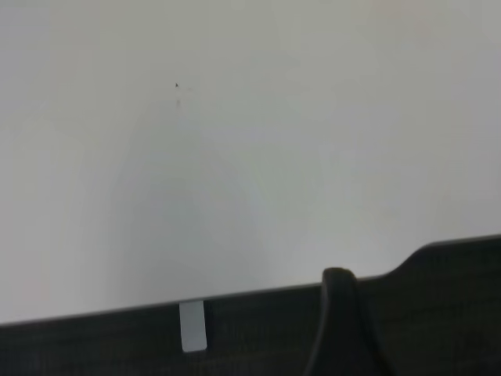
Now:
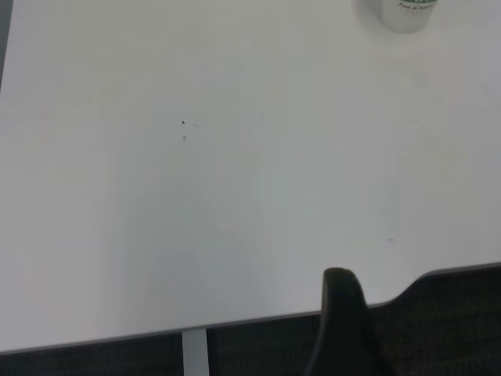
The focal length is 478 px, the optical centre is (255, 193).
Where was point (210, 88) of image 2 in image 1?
[206, 50]
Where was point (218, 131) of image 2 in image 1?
[214, 97]
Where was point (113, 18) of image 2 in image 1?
out of view
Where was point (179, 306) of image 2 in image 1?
[176, 278]
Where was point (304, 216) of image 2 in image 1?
[303, 187]
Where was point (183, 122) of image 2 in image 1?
[177, 85]
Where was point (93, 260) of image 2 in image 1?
[87, 231]
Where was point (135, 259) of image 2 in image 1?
[129, 230]
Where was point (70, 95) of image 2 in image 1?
[59, 58]
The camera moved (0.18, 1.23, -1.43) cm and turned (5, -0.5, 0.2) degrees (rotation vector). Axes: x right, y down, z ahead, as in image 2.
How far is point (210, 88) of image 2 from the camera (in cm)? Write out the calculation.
Match in image 1: (206, 50)
Lens distortion: small
Without the rotation = (206, 50) rotated by (-5, 0.5, -0.2) degrees = (211, 95)
Disparity in y = 95 - 88 = 7 px, too small to triangulate
Depth by eye: about 59.2 cm
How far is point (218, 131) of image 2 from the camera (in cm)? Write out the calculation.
Match in image 1: (214, 97)
Lens distortion: small
Without the rotation = (214, 97) rotated by (-5, 0.5, -0.2) degrees = (218, 140)
Disparity in y = 140 - 131 = 9 px, too small to triangulate
Depth by eye: about 56.5 cm
